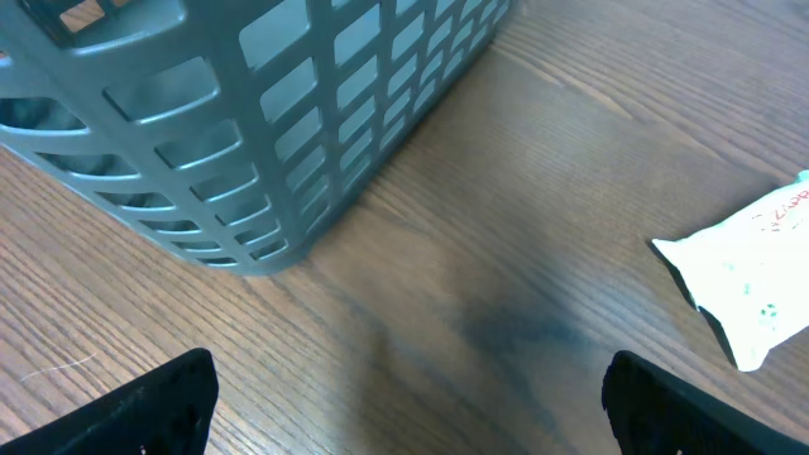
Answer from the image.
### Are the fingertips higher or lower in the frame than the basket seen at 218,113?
lower

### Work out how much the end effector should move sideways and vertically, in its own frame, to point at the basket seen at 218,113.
left: 52 mm, up: 51 mm

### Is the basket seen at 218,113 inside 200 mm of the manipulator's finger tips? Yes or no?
yes

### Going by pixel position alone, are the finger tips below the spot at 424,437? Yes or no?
no

